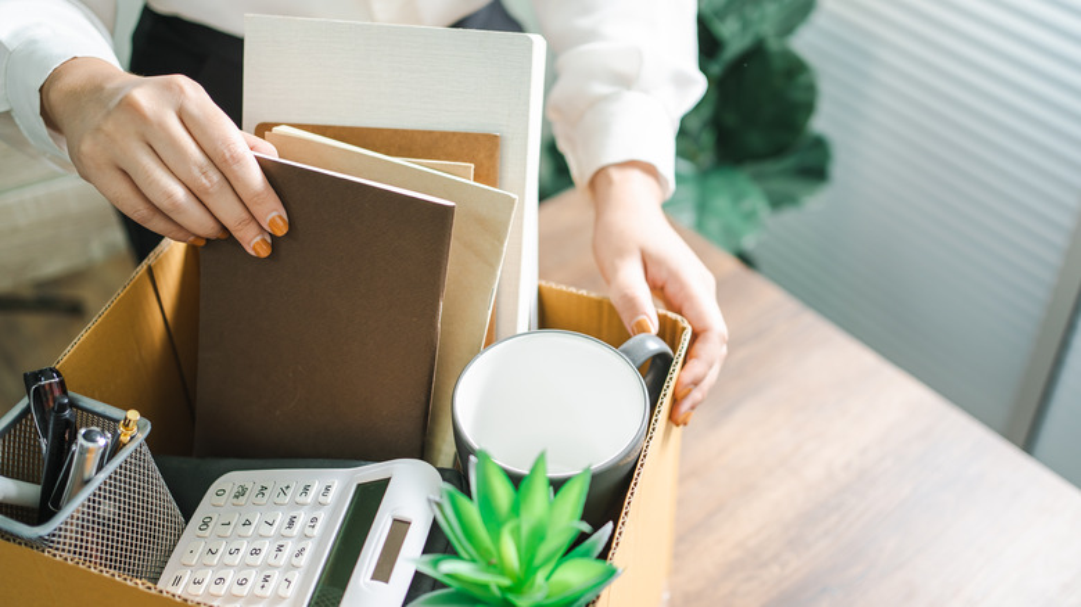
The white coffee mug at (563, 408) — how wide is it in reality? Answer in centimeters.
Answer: ~10 cm
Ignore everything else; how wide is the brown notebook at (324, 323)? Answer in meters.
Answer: ~0.14 m
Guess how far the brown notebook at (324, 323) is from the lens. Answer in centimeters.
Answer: ~61 cm
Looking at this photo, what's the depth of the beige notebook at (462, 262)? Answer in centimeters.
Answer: ~60 cm
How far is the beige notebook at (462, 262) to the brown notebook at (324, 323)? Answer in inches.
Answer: ~3 in
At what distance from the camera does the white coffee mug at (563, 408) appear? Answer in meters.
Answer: ~0.61 m
